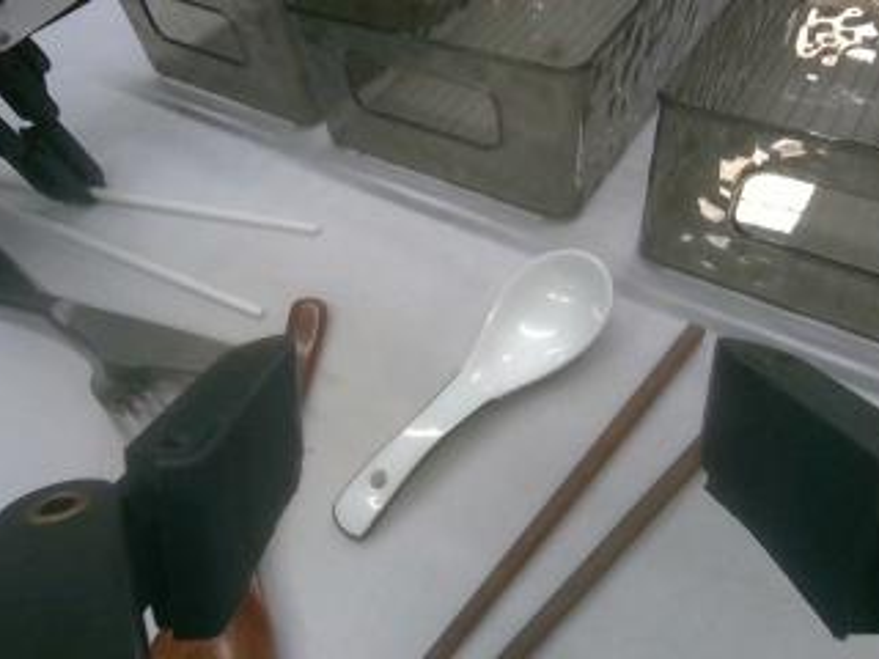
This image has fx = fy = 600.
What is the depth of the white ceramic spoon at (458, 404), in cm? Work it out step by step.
Actual size ≈ 14.1 cm
Opposite edges: (338, 525), (600, 263)
Size in pixels = √((600 - 338)² + (525 - 263)²) = 371 px
Distance from the camera = focal length × actual size / size in pixels = 600 × 14.1 / 371 = 22.8 cm
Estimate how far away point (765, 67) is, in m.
0.33
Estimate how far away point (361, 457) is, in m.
0.22
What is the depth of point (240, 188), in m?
0.32
